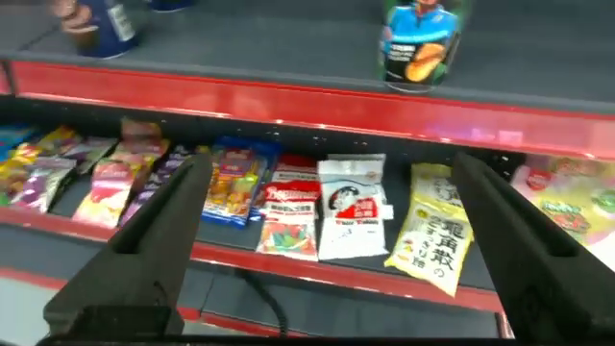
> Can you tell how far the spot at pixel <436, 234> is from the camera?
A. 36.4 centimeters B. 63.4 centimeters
B
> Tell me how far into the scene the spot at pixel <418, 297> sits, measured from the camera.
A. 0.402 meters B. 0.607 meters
B
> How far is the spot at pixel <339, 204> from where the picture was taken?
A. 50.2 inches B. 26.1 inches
B
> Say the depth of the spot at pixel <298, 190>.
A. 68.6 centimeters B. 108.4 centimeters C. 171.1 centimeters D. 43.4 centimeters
A
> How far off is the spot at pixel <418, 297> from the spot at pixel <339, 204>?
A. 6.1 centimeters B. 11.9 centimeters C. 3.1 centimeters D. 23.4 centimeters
D
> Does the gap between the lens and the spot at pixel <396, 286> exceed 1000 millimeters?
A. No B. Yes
A
